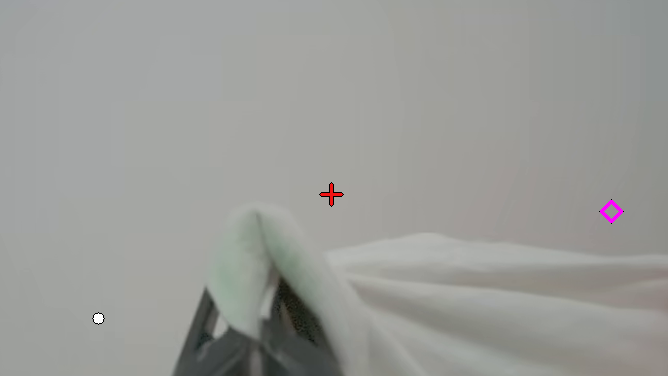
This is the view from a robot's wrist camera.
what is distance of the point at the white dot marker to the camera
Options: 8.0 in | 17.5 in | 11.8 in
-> 11.8 in
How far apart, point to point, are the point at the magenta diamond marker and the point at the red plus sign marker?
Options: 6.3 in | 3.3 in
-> 6.3 in
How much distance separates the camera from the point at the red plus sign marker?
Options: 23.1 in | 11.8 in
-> 11.8 in
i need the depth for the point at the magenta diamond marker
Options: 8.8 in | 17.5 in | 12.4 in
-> 12.4 in
